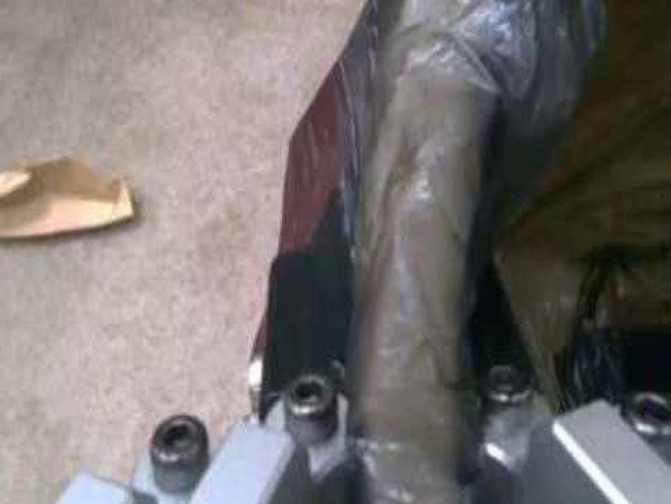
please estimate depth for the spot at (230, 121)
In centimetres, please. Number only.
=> 76.1
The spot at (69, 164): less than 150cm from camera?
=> yep
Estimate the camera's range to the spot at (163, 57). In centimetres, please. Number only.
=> 82.5
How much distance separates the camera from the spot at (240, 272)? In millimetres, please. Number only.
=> 652
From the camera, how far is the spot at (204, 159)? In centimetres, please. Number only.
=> 73.0
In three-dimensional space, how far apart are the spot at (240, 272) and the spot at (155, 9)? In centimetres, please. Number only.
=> 36.9
